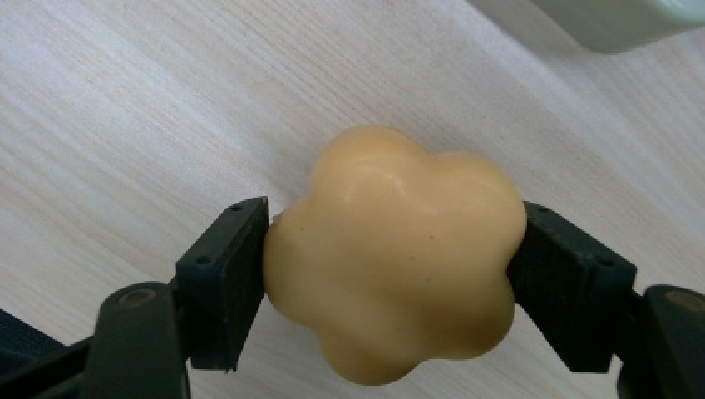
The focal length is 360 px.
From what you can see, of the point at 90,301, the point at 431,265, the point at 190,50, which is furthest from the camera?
the point at 90,301

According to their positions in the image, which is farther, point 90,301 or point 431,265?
point 90,301

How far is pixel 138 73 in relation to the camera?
12.6 centimetres

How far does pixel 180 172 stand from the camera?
0.13 m

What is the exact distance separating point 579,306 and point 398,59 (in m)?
0.10

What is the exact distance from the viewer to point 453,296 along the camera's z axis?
0.257 ft

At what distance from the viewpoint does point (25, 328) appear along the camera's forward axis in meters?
0.15

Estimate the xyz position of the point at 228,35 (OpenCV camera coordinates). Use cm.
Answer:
(-4.2, -5.6, 12.4)

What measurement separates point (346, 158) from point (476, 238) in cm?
3.2

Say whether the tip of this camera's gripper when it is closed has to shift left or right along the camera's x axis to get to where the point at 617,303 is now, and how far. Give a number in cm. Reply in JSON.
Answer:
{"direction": "right", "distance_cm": 4.1}

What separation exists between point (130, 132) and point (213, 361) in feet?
0.32

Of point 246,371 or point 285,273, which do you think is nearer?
point 285,273

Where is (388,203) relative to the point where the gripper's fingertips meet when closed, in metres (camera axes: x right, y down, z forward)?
(-0.001, -0.006, -0.039)

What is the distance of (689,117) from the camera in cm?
13.4

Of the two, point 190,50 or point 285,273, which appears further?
point 190,50

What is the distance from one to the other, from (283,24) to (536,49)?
0.09m

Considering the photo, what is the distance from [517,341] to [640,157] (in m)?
0.09

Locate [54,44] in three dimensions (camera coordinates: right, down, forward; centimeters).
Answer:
(-10.2, -5.3, 12.3)

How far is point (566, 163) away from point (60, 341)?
21.6cm

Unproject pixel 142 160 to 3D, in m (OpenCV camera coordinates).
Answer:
(-0.078, -0.014, 0.133)

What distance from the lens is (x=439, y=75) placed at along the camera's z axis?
129mm

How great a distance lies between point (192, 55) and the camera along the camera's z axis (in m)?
0.12

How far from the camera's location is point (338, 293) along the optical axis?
8.1cm

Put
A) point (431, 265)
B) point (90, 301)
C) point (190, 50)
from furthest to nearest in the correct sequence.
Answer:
point (90, 301)
point (190, 50)
point (431, 265)

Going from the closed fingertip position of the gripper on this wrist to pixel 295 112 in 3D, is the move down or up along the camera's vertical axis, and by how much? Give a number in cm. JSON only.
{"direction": "up", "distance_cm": 3.8}

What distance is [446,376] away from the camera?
0.520 feet

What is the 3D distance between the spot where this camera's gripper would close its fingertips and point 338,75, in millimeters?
54
